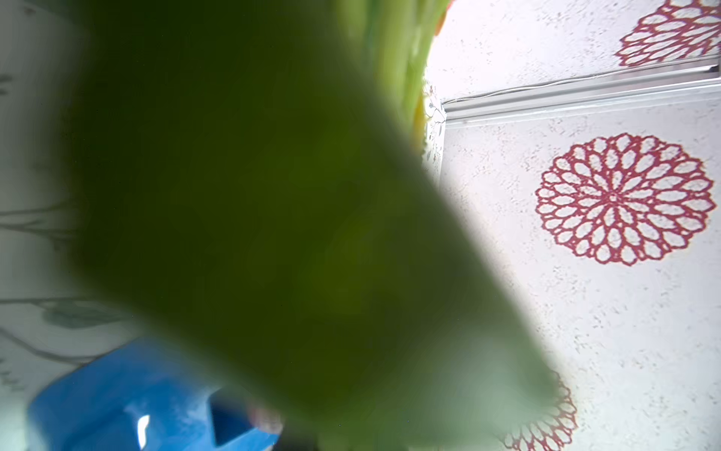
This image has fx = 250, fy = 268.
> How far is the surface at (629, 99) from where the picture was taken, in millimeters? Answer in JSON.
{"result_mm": 412}
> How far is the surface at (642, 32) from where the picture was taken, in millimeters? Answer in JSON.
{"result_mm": 346}
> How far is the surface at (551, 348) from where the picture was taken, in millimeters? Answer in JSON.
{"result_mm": 446}
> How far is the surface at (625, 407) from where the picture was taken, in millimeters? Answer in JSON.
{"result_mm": 395}
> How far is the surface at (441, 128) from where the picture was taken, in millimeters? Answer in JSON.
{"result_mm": 523}
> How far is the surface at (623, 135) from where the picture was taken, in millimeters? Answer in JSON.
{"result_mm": 418}
